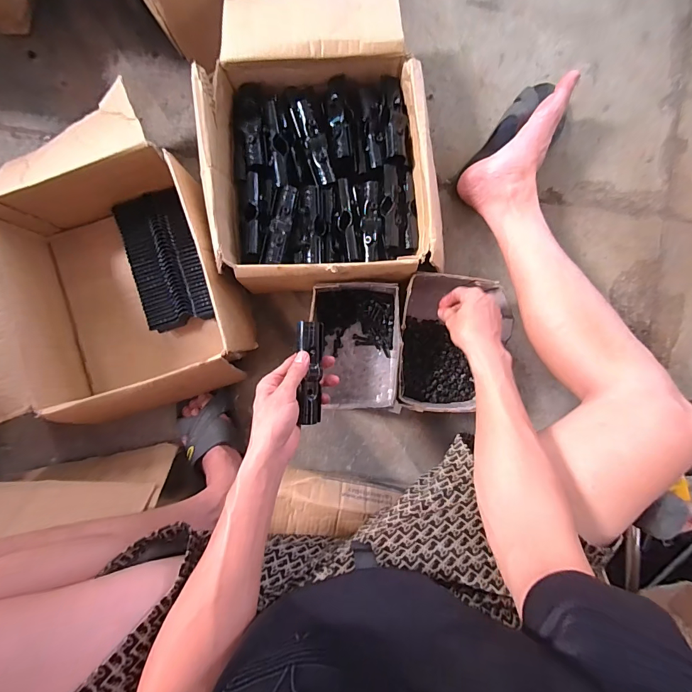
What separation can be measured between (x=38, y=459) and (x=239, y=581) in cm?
52.0

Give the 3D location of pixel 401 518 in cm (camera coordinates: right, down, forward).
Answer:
(6.7, 20.8, 45.9)

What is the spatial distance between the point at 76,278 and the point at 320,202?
450mm

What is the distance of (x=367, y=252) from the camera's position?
0.604 meters

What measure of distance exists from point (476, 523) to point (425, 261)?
0.347 metres

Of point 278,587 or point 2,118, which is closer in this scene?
point 278,587

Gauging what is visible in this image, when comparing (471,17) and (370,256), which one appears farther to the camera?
(471,17)

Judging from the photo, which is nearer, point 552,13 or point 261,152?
point 261,152

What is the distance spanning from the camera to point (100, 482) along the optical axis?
22.84 inches

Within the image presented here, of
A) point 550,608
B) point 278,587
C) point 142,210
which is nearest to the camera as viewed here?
point 550,608

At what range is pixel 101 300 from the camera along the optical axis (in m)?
0.673

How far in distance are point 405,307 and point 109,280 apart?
1.694 feet

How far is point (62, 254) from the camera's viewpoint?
67.7 cm

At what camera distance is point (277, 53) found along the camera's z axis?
0.548m

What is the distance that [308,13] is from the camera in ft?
1.882

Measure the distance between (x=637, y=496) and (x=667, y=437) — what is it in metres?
0.073

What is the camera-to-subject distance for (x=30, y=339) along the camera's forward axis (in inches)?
22.47

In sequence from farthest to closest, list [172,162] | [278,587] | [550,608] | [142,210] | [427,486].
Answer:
[142,210], [172,162], [427,486], [278,587], [550,608]

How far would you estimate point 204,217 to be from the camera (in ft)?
1.893

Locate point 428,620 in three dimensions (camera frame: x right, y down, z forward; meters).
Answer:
(0.078, 0.257, 0.356)

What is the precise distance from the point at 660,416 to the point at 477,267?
35.7cm

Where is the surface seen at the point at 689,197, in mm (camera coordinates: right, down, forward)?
(610, -263, 668)

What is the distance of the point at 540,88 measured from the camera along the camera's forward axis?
636 millimetres
